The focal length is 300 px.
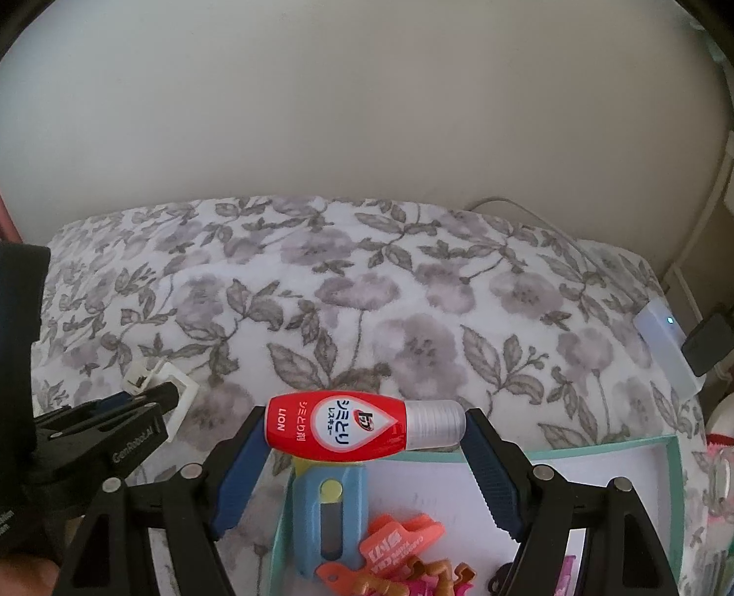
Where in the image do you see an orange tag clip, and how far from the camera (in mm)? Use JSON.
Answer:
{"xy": [398, 543], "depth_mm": 115}

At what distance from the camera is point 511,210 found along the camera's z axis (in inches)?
13.85

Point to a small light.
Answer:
(668, 347)

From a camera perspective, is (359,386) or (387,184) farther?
(387,184)

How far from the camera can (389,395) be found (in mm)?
202

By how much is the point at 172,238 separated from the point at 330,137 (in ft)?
0.819

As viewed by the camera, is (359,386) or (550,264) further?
(550,264)

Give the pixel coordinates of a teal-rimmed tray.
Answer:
(673,479)

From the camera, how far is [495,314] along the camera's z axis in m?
0.245

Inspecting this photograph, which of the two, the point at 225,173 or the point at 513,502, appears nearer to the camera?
the point at 513,502

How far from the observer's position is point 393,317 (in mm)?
244

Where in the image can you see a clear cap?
(436, 425)

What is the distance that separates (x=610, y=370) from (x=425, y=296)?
0.621 feet

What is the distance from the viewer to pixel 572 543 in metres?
0.114

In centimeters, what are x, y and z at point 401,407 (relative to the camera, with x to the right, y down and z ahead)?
(1.3, 3.9, 10.4)

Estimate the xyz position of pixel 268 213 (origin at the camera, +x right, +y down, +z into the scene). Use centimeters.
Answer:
(-12.4, -10.9, 36.0)

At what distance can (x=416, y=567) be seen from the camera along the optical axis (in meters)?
0.105

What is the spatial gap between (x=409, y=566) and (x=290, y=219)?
1.154 feet

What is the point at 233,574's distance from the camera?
115 millimetres

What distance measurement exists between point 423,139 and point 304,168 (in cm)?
16.3

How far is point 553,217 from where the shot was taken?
35.0 centimetres
